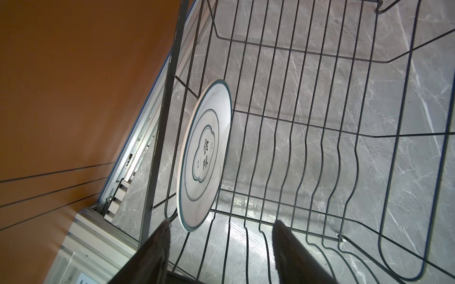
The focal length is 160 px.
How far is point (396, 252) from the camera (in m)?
0.280
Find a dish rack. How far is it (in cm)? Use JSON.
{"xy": [318, 162], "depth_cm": 28.8}
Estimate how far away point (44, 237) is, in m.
0.280
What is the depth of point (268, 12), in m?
0.297
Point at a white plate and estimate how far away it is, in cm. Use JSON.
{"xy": [202, 153], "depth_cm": 21.2}
